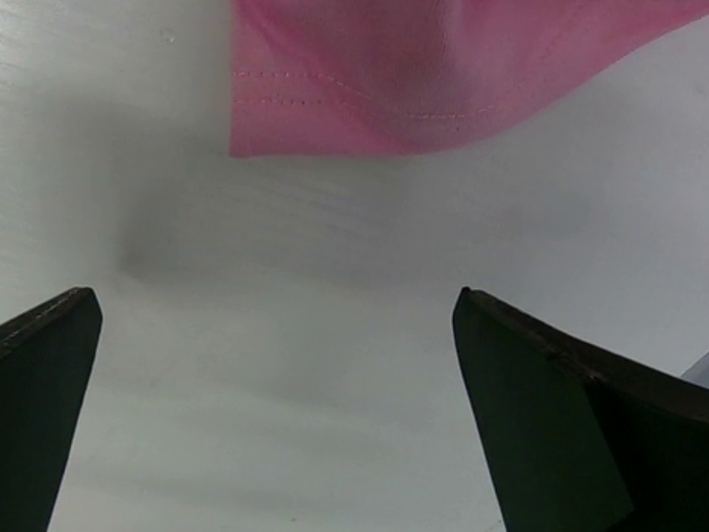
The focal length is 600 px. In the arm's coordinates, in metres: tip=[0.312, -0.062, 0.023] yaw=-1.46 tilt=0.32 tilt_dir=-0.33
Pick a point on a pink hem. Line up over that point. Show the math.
Pink hem: pixel (459, 26)
Spot straight below the gripper: (262, 251)
Error right in the picture ≈ 0.034 m
Error up in the picture ≈ 0.070 m
Picture right, in the arm's axes = (cos(yaw), sin(yaw)) = (cos(-1.46), sin(-1.46)) = (0.111, -0.994)
Picture up, in the arm's axes = (-sin(yaw), cos(yaw)) = (0.994, 0.111)
Move = error right · picture right + error up · picture up = 0.034 · (0.111, -0.994) + 0.070 · (0.994, 0.111) = (0.073, -0.026) m
Goal = tip + move = (0.312, -0.062) + (0.073, -0.026) = (0.385, -0.088) m
Length of the move = √(0.073² + (-0.026)²) = 0.077 m
Already lined up (within 0.02 m)? 0.077 ≥ 0.02, so no
